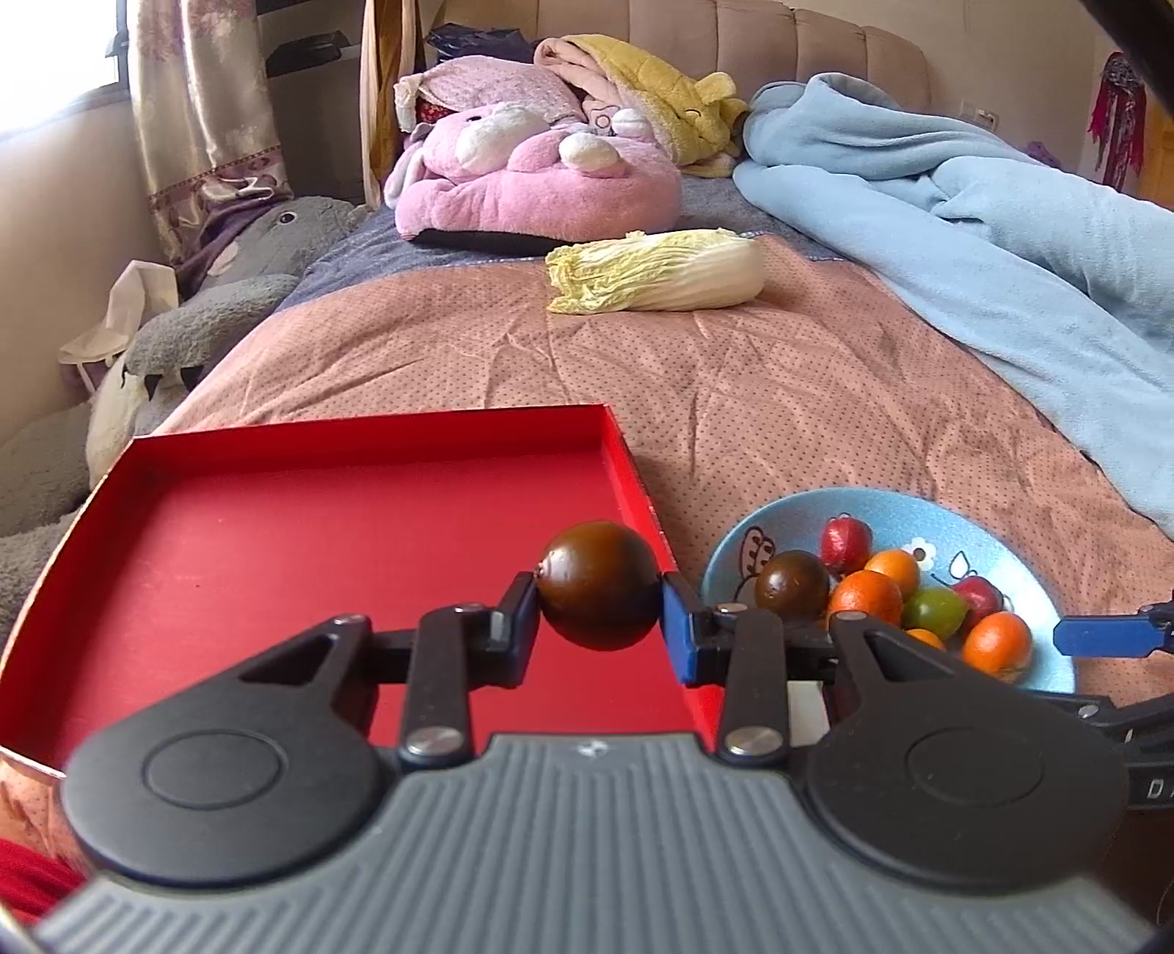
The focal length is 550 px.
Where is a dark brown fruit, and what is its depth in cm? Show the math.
Position in the image: (596, 574)
Endpoints: (588, 523), (610, 649)
Span in pixels = √((610 − 588)² + (649 − 523)²) = 128 px
Actual span ≈ 3.5 cm
Distance from the camera = focal length × actual span / span in pixels = 550 × 3.5 / 128 = 15.0 cm
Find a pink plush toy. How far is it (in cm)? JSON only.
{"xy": [486, 170], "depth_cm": 60.0}
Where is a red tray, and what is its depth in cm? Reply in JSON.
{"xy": [213, 544], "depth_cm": 25.4}
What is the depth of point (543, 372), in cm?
41.3
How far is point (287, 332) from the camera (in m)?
0.449
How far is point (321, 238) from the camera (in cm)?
107.4
